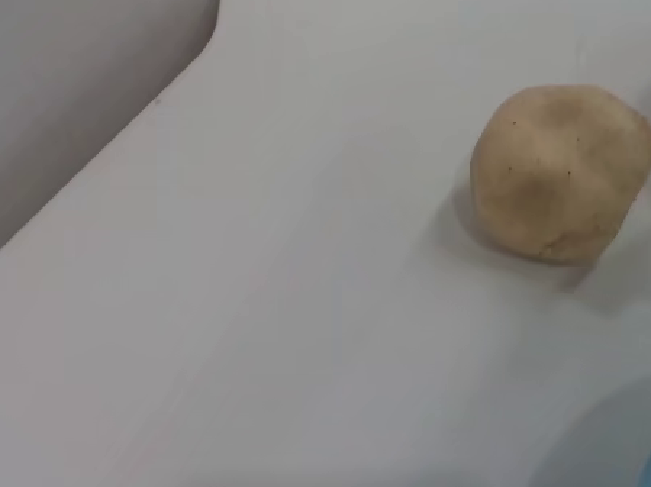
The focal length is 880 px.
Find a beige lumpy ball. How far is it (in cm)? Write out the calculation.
Pixel: (561, 161)
Endpoints: (516, 251), (598, 87)
Span in the image = sqrt((598 - 516)^2 + (251 - 87)^2) = 183 px
Physical span ≈ 6.1 cm
Distance = focal length * physical span / span in the image = 880 * 6.1 / 183 = 29.3 cm
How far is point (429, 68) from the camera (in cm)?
36.9
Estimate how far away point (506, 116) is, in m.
0.289
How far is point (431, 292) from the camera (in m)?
0.303
